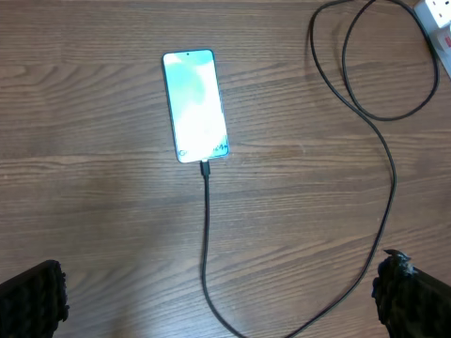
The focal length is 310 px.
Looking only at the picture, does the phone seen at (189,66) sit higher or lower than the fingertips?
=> Higher
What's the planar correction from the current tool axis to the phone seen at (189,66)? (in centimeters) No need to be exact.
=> 3 centimeters left / 1 centimeter up
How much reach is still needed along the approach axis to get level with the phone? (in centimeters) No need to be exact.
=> Approximately 39 centimeters
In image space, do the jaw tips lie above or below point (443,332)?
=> Above
